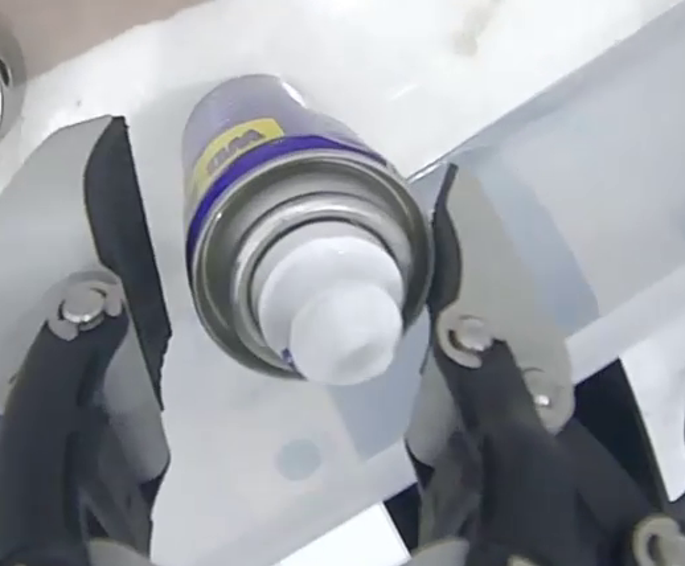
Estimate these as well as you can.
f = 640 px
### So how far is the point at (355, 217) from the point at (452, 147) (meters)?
0.114 m

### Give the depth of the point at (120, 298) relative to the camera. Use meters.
0.096 m

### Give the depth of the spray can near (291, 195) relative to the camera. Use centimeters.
10.4 cm

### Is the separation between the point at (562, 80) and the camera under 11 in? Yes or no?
yes

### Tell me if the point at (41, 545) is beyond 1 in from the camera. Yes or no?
yes

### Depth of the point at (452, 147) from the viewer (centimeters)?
20.9 cm

